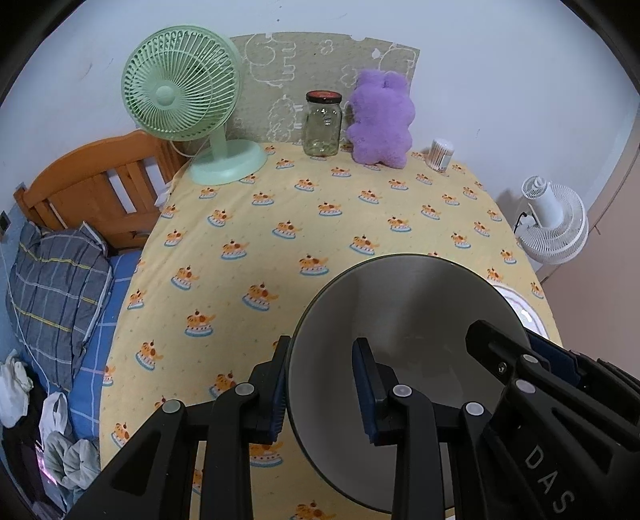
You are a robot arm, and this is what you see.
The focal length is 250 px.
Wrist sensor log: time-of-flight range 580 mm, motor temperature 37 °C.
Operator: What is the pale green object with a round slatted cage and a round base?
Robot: A desk fan
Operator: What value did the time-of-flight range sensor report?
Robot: The time-of-flight range sensor reported 580 mm.
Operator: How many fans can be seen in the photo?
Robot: Two fans
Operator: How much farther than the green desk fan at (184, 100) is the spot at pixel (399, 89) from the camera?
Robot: The spot at pixel (399, 89) is 14.4 cm farther back.
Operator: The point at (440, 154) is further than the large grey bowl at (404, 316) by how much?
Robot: Estimated 33.6 cm.
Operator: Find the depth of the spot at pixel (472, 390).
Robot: About 11.3 cm from the camera.
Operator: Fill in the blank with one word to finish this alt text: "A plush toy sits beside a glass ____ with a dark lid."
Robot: Jar
